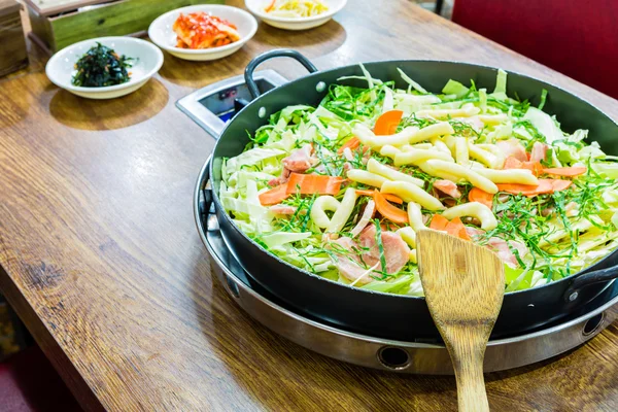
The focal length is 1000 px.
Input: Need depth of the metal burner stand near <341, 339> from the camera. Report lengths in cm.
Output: 77.2
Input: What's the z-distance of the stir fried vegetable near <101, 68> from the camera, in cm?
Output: 111.0
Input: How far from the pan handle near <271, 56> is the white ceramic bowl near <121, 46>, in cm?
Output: 27.8
